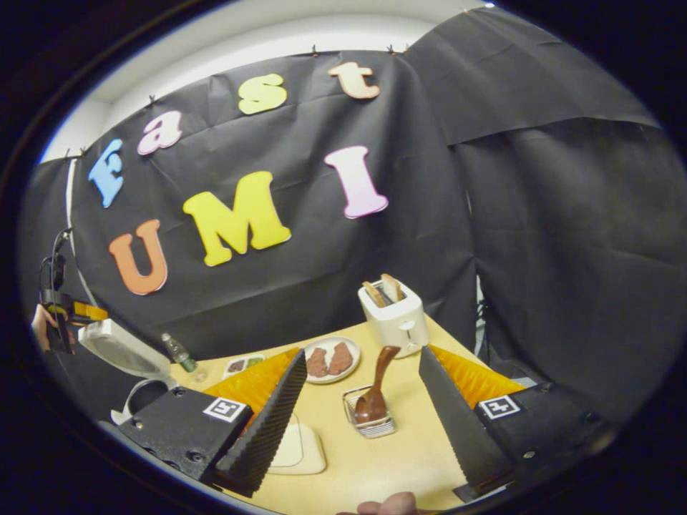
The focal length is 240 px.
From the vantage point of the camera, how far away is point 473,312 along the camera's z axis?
39.82 inches

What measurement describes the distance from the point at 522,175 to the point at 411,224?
499 mm

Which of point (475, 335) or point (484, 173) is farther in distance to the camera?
point (475, 335)

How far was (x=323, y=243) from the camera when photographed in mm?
834

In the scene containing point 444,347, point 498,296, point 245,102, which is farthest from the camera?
point 498,296

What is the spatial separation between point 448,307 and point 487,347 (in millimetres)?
433

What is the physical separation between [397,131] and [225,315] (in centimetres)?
109.7

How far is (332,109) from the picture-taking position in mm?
762

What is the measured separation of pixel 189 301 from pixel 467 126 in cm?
137.0

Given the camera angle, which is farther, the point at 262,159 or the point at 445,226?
the point at 445,226

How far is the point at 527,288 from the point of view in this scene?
0.676 metres

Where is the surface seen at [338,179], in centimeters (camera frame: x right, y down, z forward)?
(-2.0, -32.8, 81.7)

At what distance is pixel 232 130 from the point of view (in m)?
0.692

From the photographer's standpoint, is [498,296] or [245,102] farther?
[498,296]

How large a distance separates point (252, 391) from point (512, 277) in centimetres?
97.9

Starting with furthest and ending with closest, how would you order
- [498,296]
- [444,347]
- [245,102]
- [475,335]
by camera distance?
[475,335], [498,296], [245,102], [444,347]

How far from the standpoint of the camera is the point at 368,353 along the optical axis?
587mm

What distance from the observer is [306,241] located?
826 mm

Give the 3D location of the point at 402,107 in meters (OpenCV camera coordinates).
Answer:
(0.249, -0.764, 0.797)

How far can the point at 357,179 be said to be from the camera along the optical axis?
2.712 feet

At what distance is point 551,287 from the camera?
1.846 feet

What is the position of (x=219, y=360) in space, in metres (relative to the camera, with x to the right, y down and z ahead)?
(-0.479, 0.438, 0.698)

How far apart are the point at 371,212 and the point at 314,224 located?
0.220m
